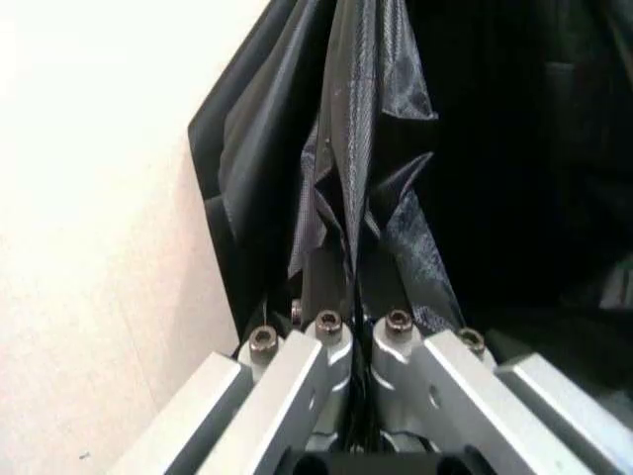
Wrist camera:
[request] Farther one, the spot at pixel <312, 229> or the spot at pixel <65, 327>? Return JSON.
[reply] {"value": "spot at pixel <65, 327>"}
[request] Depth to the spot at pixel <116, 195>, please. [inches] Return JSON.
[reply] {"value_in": 7.7}
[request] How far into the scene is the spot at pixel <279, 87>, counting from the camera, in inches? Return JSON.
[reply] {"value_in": 5.3}
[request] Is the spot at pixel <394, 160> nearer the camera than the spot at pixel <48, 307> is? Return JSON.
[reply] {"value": true}
